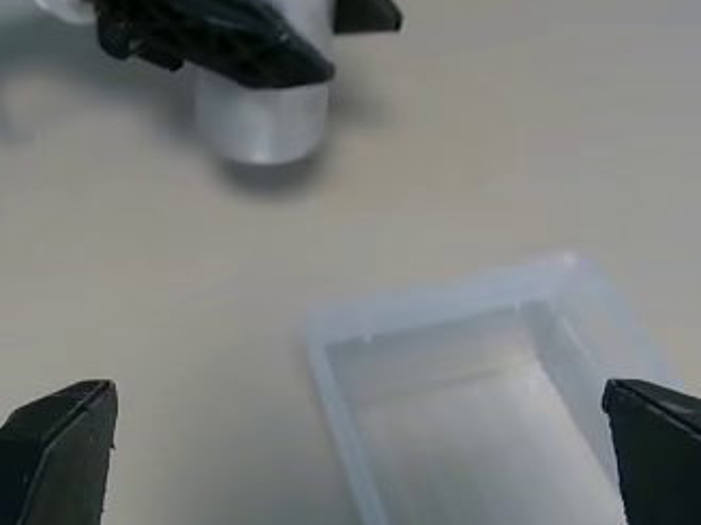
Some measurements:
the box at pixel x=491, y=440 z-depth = 319 mm
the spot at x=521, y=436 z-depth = 321 mm
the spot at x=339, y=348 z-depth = 342 mm
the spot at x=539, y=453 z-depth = 316 mm
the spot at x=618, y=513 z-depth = 299 mm
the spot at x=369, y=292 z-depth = 372 mm
